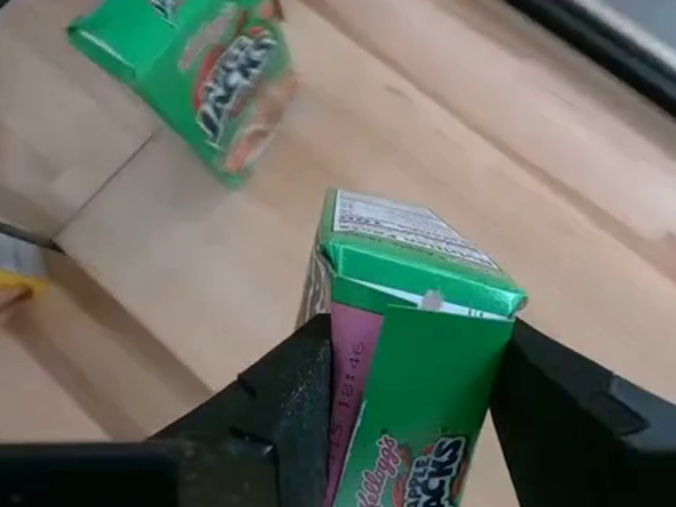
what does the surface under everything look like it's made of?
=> it looks like light-coloured wood.
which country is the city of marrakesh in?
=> marrakesh is in morocco.
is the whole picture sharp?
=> no, parts of it are blurry
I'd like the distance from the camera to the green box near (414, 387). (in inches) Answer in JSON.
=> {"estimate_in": 3.5}
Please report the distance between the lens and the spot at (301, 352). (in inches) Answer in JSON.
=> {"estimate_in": 3.3}
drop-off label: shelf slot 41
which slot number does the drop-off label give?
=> the label says slot 41.
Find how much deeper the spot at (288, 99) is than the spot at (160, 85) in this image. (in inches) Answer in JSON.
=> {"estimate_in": 4.2}
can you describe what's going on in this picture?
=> a black gripper is holding a small green kellogg's cereal box above a pale wooden surface. another green box is near the top left, and part of something yellow shows at the left edge. a dark edge with a grey area beside it cuts across the top right corner.
